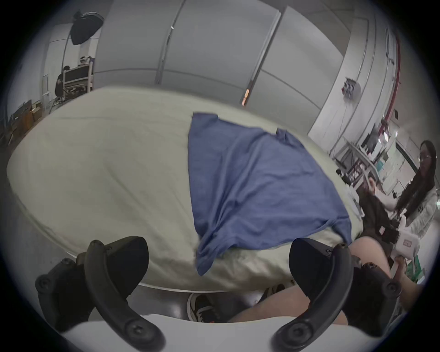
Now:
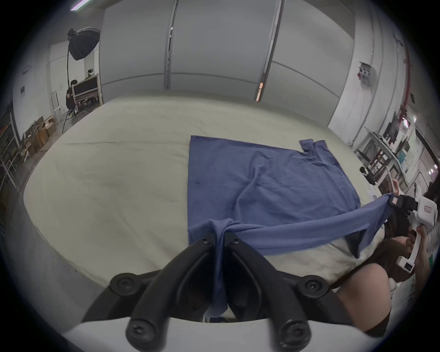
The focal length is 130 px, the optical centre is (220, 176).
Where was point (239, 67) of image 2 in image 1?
[229, 72]
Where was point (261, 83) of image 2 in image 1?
[247, 90]
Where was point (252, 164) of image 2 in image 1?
[242, 149]
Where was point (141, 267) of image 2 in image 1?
[135, 232]
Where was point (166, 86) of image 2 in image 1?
[158, 82]
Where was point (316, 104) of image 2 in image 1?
[298, 114]
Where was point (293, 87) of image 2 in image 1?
[278, 96]
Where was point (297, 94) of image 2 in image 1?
[280, 103]
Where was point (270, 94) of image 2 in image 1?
[255, 100]
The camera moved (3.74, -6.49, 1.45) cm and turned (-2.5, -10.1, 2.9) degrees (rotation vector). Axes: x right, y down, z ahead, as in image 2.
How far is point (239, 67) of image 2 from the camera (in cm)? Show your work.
In image 1: (229, 72)
Lens distortion: too large to triangulate
Estimated depth ≈ 101.4 cm
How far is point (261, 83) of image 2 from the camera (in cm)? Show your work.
In image 1: (247, 90)
Lens distortion: too large to triangulate
Estimated depth ≈ 112.3 cm
